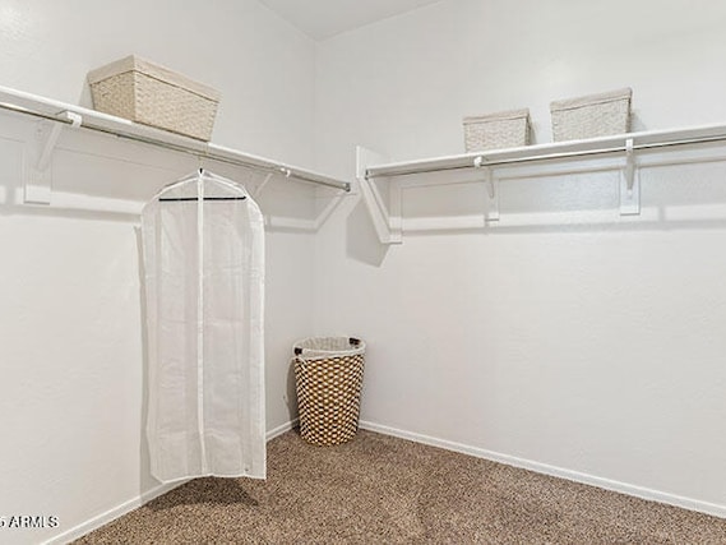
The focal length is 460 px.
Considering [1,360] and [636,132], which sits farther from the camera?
[636,132]

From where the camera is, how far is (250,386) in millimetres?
1879

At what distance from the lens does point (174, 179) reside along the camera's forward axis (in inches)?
80.5

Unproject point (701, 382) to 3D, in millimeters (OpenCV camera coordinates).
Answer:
(1368, 444, 1825)

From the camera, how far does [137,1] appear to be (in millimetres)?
1887

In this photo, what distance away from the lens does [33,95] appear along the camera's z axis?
148 cm

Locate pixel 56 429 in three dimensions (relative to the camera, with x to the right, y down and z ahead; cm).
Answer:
(-108, 55, 166)

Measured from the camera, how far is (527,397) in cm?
221

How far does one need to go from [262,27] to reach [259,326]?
1653 mm

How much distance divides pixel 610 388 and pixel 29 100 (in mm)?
2388

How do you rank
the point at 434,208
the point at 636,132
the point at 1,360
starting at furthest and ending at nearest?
the point at 434,208, the point at 636,132, the point at 1,360

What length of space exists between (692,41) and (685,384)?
1394mm

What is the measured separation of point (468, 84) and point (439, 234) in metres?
0.77

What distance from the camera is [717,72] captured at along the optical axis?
1781 millimetres

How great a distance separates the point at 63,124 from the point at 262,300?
2.92ft

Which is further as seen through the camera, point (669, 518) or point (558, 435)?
point (558, 435)

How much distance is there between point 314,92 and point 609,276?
1.98 m

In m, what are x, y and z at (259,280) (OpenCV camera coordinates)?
(-0.42, 0.03, 1.88)

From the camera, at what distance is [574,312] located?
6.84ft

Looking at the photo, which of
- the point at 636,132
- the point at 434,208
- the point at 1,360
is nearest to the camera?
the point at 1,360

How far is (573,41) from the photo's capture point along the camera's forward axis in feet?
6.79

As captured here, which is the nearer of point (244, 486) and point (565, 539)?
point (565, 539)

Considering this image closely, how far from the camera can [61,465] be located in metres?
1.67
